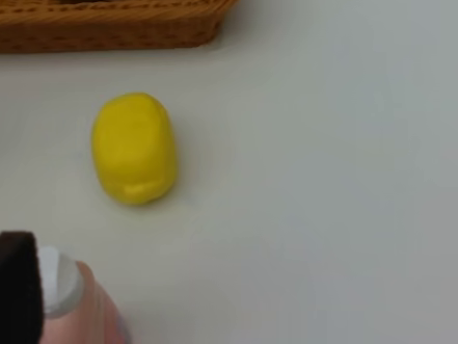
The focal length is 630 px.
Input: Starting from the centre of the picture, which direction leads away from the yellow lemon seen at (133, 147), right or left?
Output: Right.
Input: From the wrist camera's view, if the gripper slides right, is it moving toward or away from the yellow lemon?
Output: Away from.
